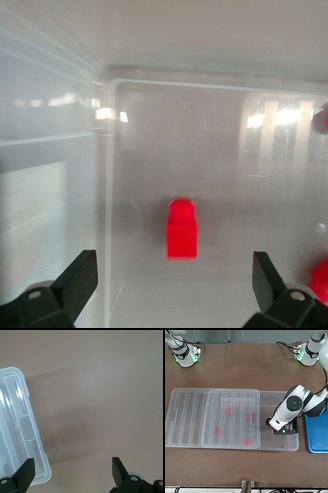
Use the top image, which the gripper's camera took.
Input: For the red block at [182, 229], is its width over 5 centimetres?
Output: no
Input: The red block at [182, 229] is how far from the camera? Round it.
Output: Roughly 26 centimetres from the viewpoint.
